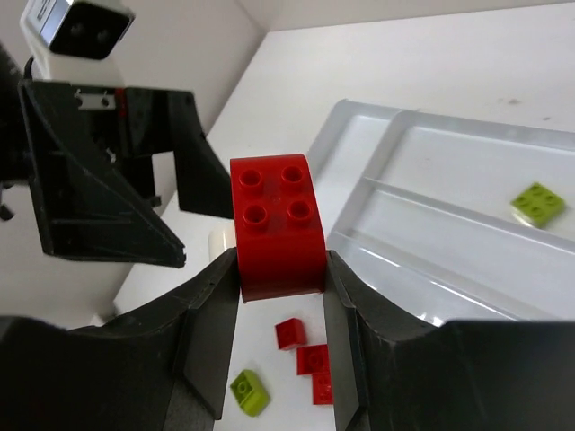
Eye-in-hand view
> Is point (178, 164) or point (128, 93) the nearer one?
point (128, 93)
> Is point (185, 101) or point (550, 35) the nearer one?
point (185, 101)
> Is point (505, 136) or point (377, 191) the nearer one?
point (505, 136)
